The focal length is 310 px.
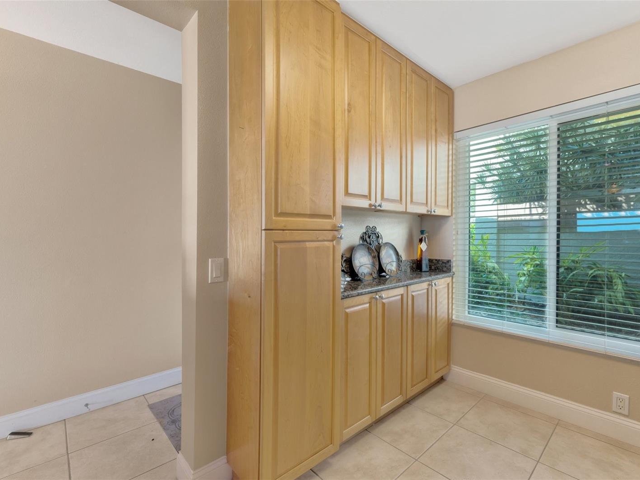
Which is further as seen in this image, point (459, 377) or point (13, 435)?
point (459, 377)

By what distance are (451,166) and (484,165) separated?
270 millimetres

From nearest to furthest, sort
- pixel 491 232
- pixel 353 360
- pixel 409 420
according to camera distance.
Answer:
1. pixel 353 360
2. pixel 409 420
3. pixel 491 232

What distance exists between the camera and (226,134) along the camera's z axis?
1673 mm

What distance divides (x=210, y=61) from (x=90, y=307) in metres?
2.06

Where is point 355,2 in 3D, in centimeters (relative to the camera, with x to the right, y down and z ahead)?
(21, -137, 178)

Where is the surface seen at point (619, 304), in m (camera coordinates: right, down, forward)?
(1.98, 0.43, 1.95)

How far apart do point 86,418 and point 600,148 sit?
13.5 feet

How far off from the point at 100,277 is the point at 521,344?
3329mm

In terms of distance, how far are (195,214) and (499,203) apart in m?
2.32

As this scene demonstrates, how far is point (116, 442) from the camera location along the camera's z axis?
6.61 ft

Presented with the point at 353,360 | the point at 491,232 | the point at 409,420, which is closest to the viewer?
the point at 353,360

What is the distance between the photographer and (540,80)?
226 centimetres

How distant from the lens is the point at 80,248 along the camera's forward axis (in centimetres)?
243

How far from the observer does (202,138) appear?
1.59 m

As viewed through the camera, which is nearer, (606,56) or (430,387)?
(606,56)

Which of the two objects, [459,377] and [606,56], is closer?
[606,56]

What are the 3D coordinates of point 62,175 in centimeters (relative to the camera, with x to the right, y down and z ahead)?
(-189, -48, 235)

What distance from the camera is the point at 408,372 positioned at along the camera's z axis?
2.21m

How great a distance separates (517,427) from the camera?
2.05m

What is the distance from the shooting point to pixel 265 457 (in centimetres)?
141

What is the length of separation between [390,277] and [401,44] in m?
1.70

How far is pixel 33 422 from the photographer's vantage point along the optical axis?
7.19ft
